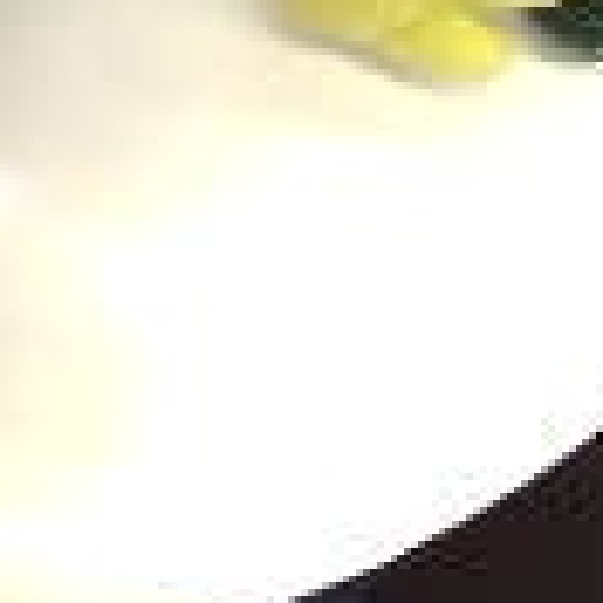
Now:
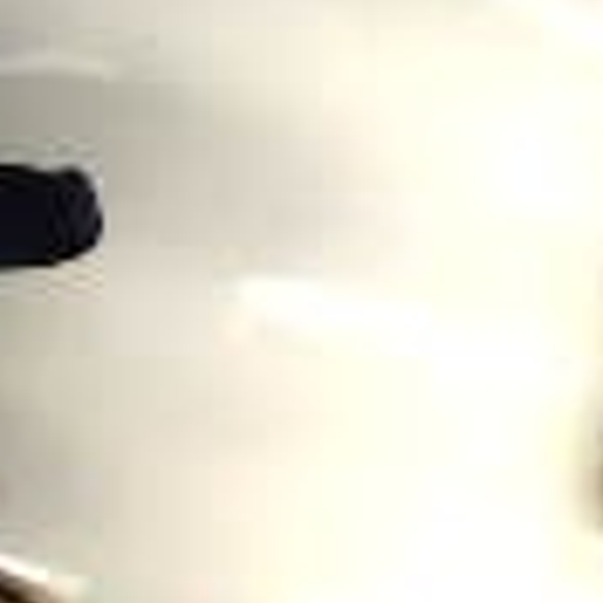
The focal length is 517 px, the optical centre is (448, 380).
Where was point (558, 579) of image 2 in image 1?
[216, 75]
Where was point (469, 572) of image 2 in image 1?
[105, 61]
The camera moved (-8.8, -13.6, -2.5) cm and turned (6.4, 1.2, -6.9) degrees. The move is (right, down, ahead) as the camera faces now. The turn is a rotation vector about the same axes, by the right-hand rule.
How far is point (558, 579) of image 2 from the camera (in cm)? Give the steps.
Match in image 1: (216, 75)
Lens distortion: too large to triangulate
Estimated depth: about 15.0 cm
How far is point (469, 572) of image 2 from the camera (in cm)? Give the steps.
Match in image 1: (105, 61)
Lens distortion: too large to triangulate
Estimated depth: about 13.8 cm
